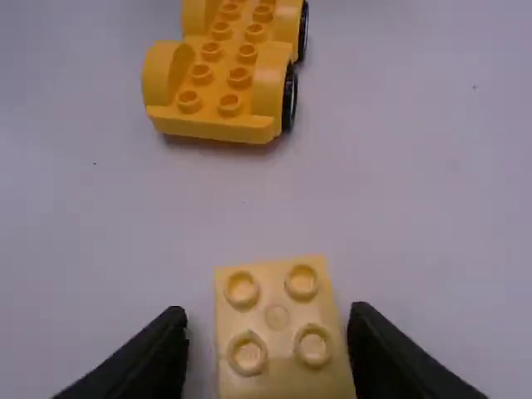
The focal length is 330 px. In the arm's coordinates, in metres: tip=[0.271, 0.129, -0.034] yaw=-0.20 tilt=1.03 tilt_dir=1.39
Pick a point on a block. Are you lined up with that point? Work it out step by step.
Block: at (278, 333)
Going straight down, the gripper lands at: (269, 322)
Gap right in the picture ≈ 0.003 m
Gap up in the picture ≈ -0.005 m
Picture right, in the arm's axes = (cos(yaw), sin(yaw)) = (cos(-0.20), sin(-0.20)) = (0.980, -0.199)
Picture up, in the arm's axes = (-sin(yaw), cos(yaw)) = (0.199, 0.980)
Move = gap right × picture right + gap up × picture up = 0.003 × (0.980, -0.199) + (-0.005) × (0.199, 0.980) = (0.002, -0.005) m
New position = tip + move = (0.271, 0.129) + (0.002, -0.005) = (0.273, 0.124) m
Distance to move = √(0.002² + (-0.005)²) = 0.005 m
Lined up (within 0.02 m)? 0.005 < 0.02, so yes
